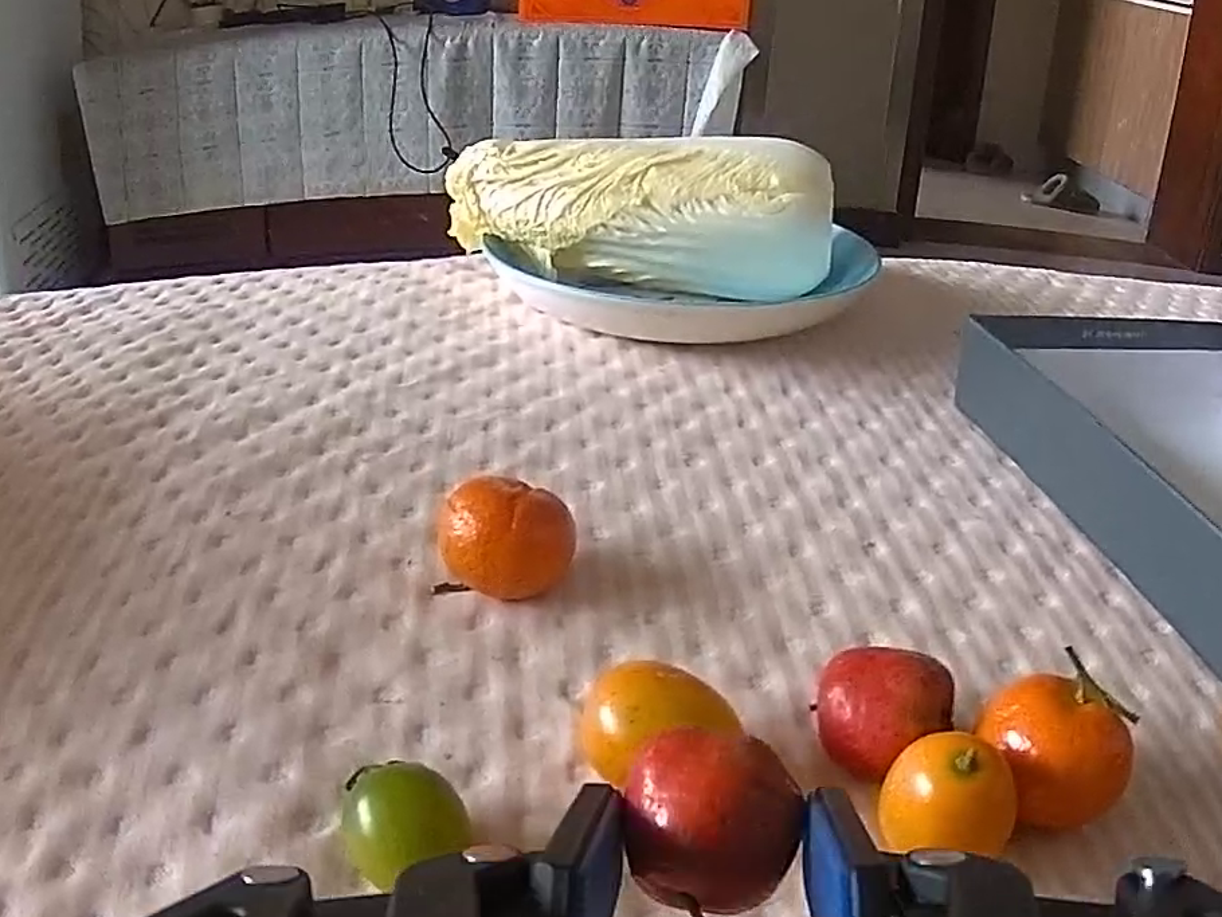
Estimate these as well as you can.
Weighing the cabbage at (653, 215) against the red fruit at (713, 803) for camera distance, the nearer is the red fruit.
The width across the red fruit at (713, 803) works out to 0.028 metres.
